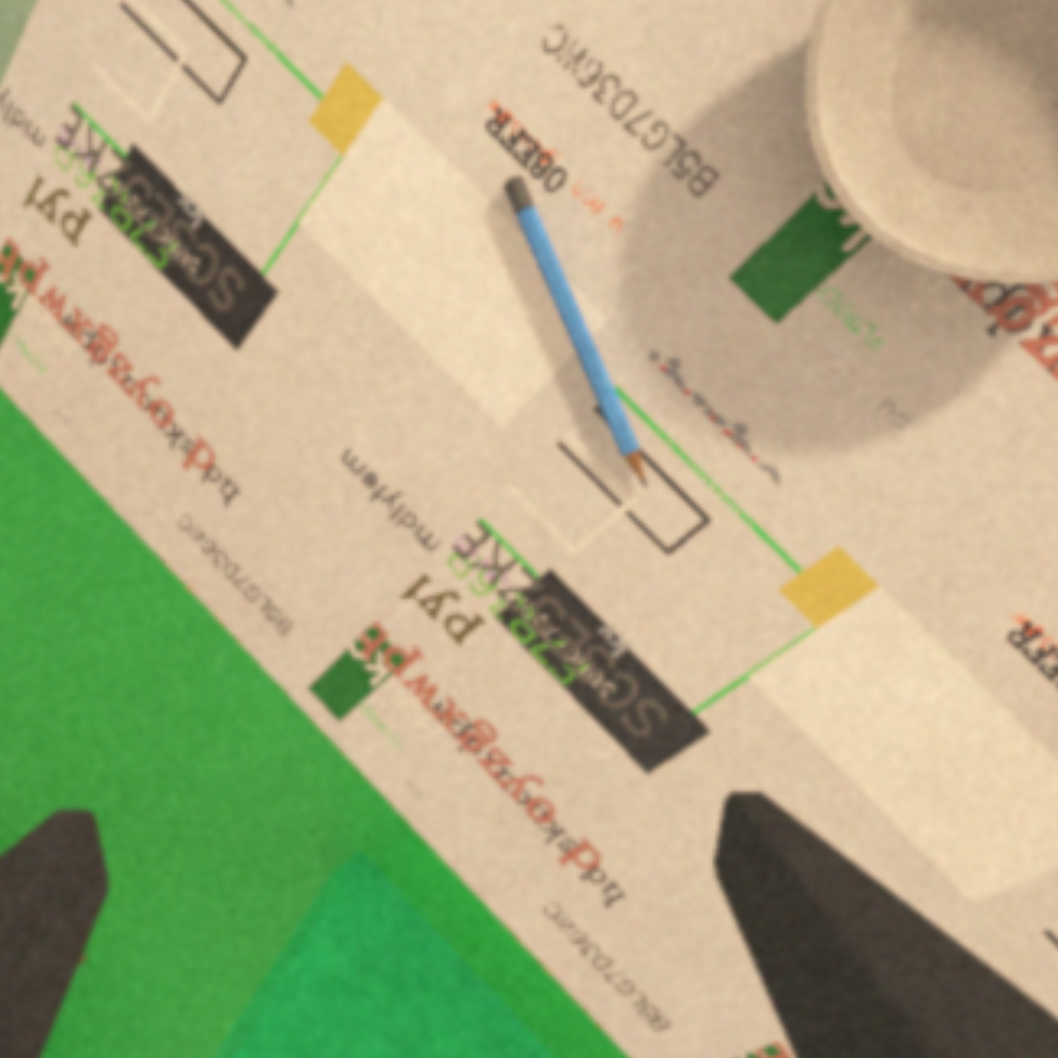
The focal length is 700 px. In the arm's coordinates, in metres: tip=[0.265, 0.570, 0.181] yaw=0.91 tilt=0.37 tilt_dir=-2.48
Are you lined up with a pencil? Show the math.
Pencil: pixel (574, 323)
Where the gripper would land: (580, 517)
Gap right in the image ≈ -0.006 m
Gap up in the image ≈ 0.083 m
Image right, in the arm's axes = (cos(yaw), sin(yaw)) = (cos(0.91), sin(0.91)) = (0.614, 0.790)
Image up, in the arm's axes = (-sin(yaw), cos(yaw)) = (-0.790, 0.614)
Move = gap right × image right + gap up × image up = -0.006 × (0.614, 0.790) + 0.083 × (-0.790, 0.614) = (-0.069, 0.046) m
Goal = tip + move = (0.265, 0.570) + (-0.069, 0.046) = (0.196, 0.616) m
Distance to move = √((-0.069)² + 0.046²) = 0.083 m
Lined up (within 0.02 m)? 0.083 ≥ 0.02, so no
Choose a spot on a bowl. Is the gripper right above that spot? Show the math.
Bowl: pixel (1043, 76)
Where the gripper would land: (580, 517)
Gap right in the image ≈ 0.137 m
Gap up in the image ≈ 0.157 m
Image right, in the arm's axes = (cos(yaw), sin(yaw)) = (cos(0.91), sin(0.91)) = (0.614, 0.790)
Image up, in the arm's axes = (-sin(yaw), cos(yaw)) = (-0.790, 0.614)
Move = gap right × image right + gap up × image up = 0.137 × (0.614, 0.790) + 0.157 × (-0.790, 0.614) = (-0.040, 0.205) m
Goal = tip + move = (0.265, 0.570) + (-0.040, 0.205) = (0.225, 0.775) m
Distance to move = √((-0.040)² + 0.205²) = 0.209 m
Lined up (within 0.02 m)? 0.209 ≥ 0.02, so no
